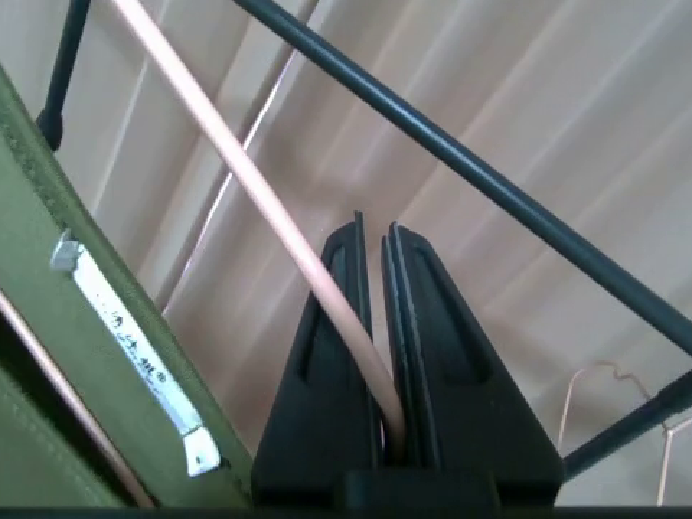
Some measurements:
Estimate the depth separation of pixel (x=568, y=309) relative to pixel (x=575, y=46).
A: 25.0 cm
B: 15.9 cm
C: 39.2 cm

B: 15.9 cm

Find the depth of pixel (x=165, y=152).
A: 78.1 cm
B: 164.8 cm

A: 78.1 cm

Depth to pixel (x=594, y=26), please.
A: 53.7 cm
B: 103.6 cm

A: 53.7 cm

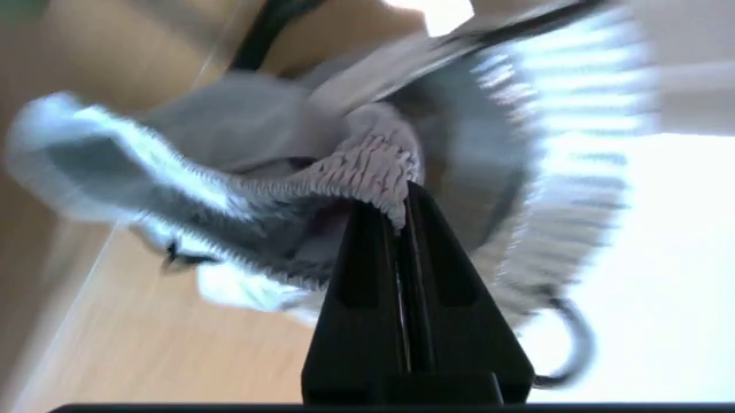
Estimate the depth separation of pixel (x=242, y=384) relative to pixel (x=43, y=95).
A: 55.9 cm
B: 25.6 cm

B: 25.6 cm

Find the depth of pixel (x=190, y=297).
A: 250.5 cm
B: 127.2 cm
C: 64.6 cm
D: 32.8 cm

C: 64.6 cm

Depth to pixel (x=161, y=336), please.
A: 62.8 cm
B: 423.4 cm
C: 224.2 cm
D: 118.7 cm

A: 62.8 cm

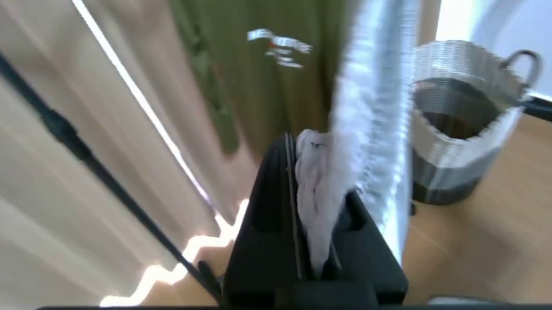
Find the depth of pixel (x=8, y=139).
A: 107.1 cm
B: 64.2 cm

B: 64.2 cm

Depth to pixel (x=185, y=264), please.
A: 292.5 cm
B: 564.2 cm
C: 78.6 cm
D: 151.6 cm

C: 78.6 cm

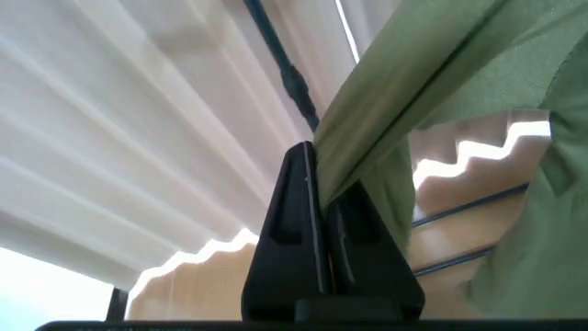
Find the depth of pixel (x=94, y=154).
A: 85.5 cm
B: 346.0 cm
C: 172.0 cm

A: 85.5 cm

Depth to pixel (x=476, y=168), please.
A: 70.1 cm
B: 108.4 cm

B: 108.4 cm

